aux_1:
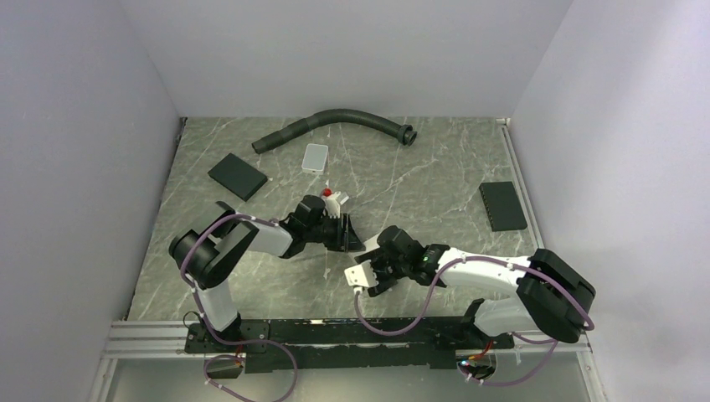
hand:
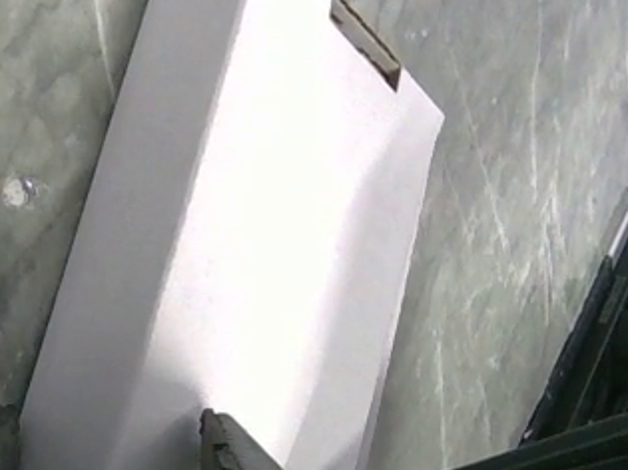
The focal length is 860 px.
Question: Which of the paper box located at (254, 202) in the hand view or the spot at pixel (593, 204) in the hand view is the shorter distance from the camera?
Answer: paper box located at (254, 202) in the hand view

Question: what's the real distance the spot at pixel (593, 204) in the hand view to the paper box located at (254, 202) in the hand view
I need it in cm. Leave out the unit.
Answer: 29.1

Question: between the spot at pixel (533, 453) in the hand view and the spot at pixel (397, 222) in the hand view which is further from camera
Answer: spot at pixel (397, 222) in the hand view

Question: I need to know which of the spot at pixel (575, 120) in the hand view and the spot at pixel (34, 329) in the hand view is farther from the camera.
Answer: spot at pixel (575, 120) in the hand view

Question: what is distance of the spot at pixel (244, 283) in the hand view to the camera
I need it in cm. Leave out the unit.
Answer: 16.1

